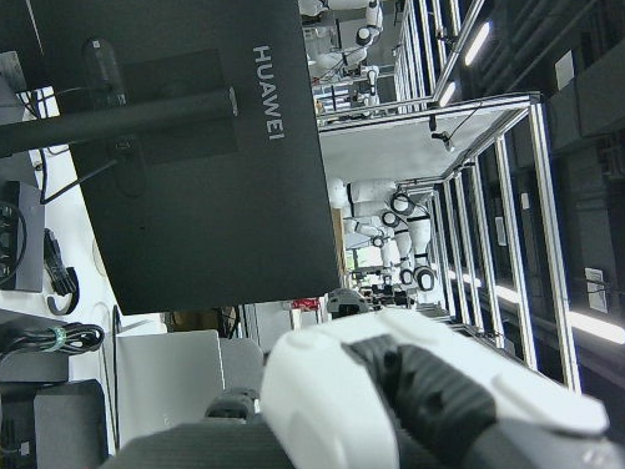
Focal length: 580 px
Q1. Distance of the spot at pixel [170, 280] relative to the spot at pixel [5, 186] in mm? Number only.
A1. 234

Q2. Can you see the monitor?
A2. yes

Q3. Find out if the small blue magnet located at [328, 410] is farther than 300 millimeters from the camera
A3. not found

